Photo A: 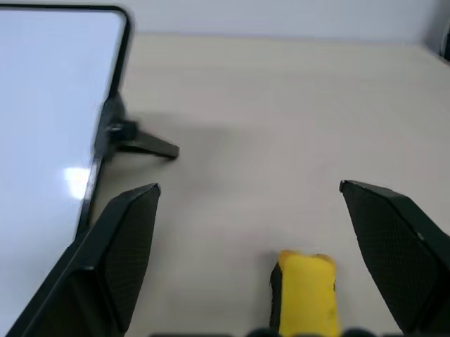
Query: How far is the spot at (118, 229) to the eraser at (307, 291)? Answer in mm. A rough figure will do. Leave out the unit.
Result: 137
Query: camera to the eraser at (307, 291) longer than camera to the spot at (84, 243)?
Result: yes
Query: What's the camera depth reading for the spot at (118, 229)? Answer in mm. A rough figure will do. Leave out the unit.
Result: 67
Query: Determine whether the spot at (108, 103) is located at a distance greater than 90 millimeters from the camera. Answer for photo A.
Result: yes
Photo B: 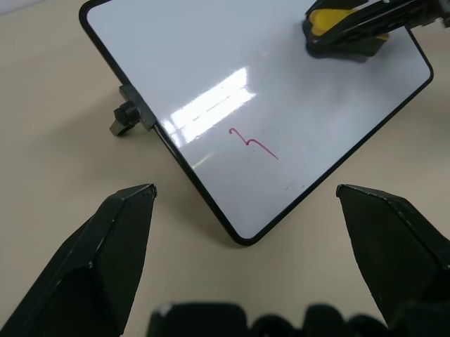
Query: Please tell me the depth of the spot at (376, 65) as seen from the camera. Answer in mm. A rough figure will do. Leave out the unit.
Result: 256
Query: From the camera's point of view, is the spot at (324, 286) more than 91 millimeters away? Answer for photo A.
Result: yes
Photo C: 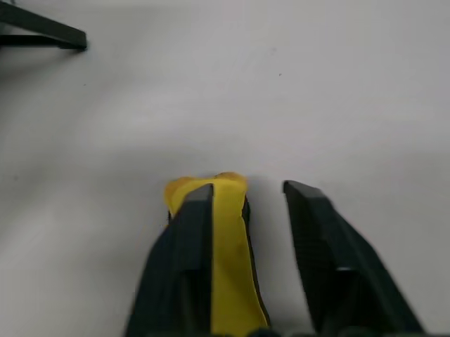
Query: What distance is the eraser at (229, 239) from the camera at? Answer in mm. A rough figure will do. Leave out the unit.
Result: 110
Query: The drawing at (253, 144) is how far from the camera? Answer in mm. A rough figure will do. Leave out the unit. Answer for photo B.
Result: 203
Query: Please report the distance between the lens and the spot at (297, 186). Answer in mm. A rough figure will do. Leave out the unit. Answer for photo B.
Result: 208
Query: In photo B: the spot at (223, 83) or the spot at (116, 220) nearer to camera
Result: spot at (116, 220)
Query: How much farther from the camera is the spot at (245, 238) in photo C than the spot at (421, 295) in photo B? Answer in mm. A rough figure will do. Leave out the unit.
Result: 51
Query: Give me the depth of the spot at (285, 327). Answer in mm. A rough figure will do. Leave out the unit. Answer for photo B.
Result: 56
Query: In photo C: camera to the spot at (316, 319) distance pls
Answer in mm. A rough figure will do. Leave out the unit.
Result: 75
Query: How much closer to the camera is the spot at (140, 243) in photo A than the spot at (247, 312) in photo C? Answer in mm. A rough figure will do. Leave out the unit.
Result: 22
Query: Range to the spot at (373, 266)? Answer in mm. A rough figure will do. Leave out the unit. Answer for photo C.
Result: 64
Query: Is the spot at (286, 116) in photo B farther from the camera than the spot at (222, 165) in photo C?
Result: yes
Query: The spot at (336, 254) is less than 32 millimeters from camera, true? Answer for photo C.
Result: no
